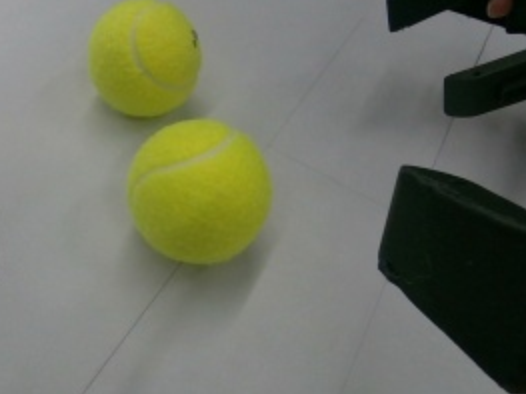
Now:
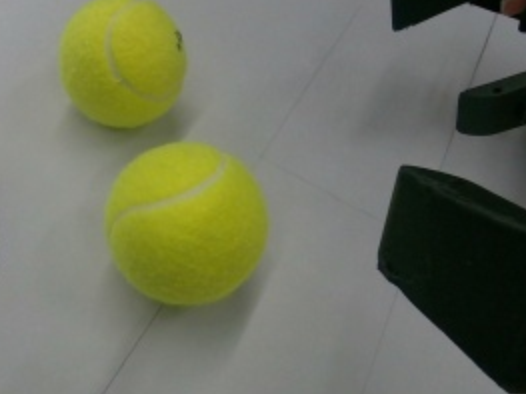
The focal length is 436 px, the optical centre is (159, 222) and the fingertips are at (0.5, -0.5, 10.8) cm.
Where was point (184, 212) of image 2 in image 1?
[197, 172]
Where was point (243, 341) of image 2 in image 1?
[249, 301]
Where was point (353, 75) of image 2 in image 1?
[354, 77]
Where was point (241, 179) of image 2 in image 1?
[247, 148]
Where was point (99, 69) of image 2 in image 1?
[123, 60]
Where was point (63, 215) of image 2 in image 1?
[87, 191]
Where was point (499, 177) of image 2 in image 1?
[491, 168]
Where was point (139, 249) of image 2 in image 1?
[157, 204]
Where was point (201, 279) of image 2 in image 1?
[211, 233]
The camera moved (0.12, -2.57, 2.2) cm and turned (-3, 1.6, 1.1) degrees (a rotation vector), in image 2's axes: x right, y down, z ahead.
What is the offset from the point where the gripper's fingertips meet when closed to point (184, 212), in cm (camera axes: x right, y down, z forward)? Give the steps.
Same point in image 1: (197, 172)
Lens distortion: small
With the camera's turn undone = (197, 172) rotated by (3, -1.6, -1.1) degrees = (184, 148)
Parallax in y = 148 - 212 = -64 px
Pixels from centre = 148 - 222 = -74 px
Depth = (focal length · move down - pixels from centre · move ahead) / parallax = (436 · (-2.57) - (-74) · 2.2) / (-64) = (-1120.52 - (-162.8)) / (-64) = -957.72 / (-64) = 15.0 cm
Right of the camera = (x - centre x) · depth / focal length = (184 - 159) · 15.0 / 436 = 0.9 cm
Down from the camera = (y - centre y) · depth / focal length = (212 - 222) · 15.0 / 436 = -0.3 cm
Offset = (right, down, depth) - fingertips = (0.9, -0.3, 15.0) - (0.5, -0.5, 10.8) = (0.4, 0.2, 4.2) cm
Between the fingers? no
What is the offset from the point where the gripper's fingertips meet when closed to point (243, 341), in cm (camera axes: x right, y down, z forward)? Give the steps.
Same point in image 1: (249, 301)
Lens distortion: small
With the camera's turn undone = (249, 301) rotated by (3, -1.6, -1.1) degrees = (237, 276)
Parallax in y = 276 - 341 = -65 px
Pixels from centre = 276 - 222 = 54 px
Depth = (focal length · move down - pixels from centre · move ahead) / parallax = (436 · (-2.57) - 54 · 2.2) / (-65) = (-1120.52 - 118.8) / (-65) = -1239.32 / (-65) = 19.1 cm
Right of the camera = (x - centre x) · depth / focal length = (243 - 159) · 19.1 / 436 = 3.7 cm
Down from the camera = (y - centre y) · depth / focal length = (341 - 222) · 19.1 / 436 = 5.2 cm
Offset = (right, down, depth) - fingertips = (3.7, 5.2, 19.1) - (0.5, -0.5, 10.8) = (3.2, 5.7, 8.3) cm
Between the fingers? no
